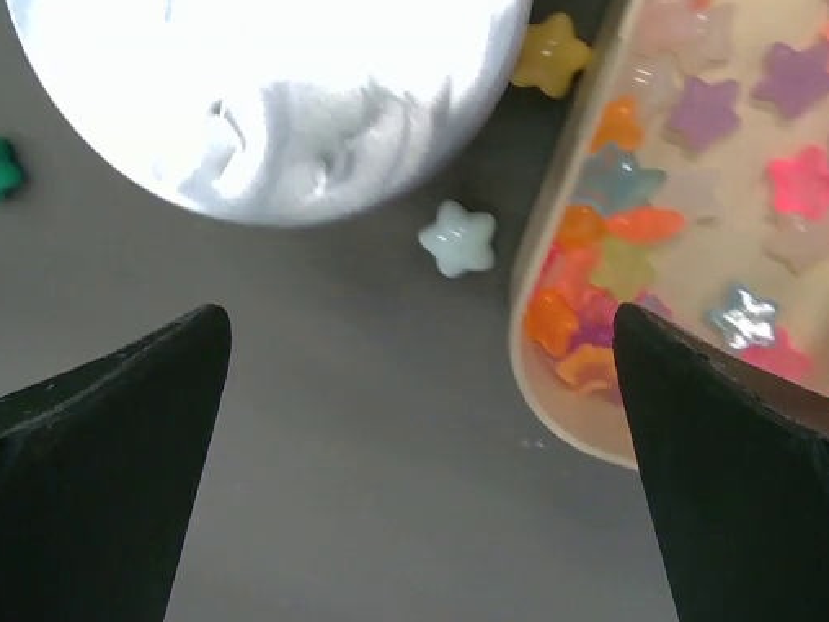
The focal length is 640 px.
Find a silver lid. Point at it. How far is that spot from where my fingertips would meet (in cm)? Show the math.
Where the fingertips would meet: pixel (419, 324), depth ≈ 14.9 cm
Silver lid: pixel (274, 26), depth ≈ 9.9 cm
Forward = object depth − fingertip depth = 9.9 − 14.9 = -5.0 cm
Right of the fingertips ≈ -2.1 cm
Down from the fingertips ≈ -5.3 cm
Straight-line distance = √(forward² + right² + down²) = √((-5.0)² + (-2.1)² + (-5.3)²) = 7.6 cm
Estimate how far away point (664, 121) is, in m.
0.180
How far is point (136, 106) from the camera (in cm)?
10.4
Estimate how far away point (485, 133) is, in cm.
19.7
